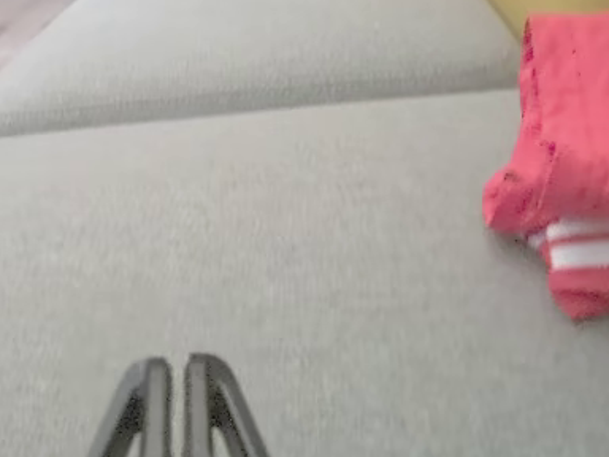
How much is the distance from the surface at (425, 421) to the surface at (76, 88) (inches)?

22.8

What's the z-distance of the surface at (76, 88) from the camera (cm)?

73.8

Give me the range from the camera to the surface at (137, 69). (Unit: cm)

75.0

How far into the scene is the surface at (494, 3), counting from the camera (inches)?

38.6

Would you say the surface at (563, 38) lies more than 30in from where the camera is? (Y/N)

N

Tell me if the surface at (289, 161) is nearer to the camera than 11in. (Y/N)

N

